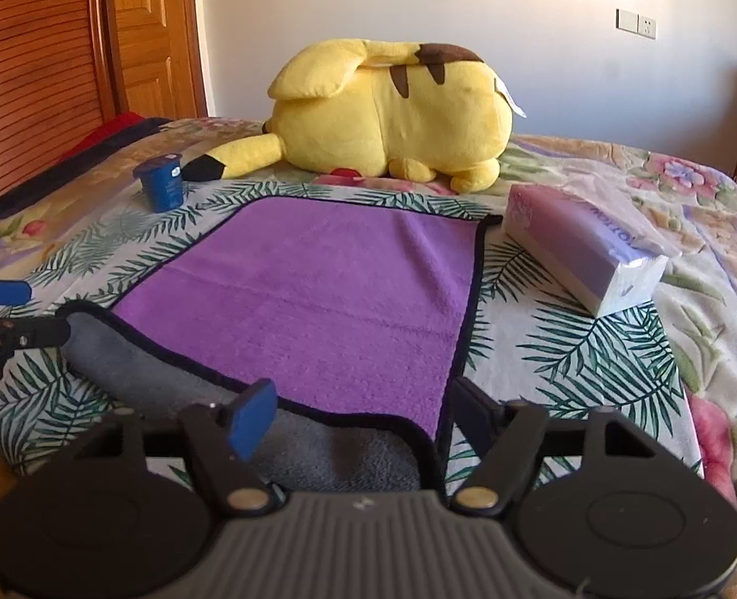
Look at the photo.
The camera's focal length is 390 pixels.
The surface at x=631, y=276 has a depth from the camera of 25.1 centimetres.
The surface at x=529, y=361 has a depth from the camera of 24.1 centimetres.
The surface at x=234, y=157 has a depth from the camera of 52.1 centimetres.
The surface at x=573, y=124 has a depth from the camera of 121.9 centimetres.
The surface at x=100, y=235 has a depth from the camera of 40.3 centimetres.
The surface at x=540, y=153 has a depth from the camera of 64.7 centimetres.
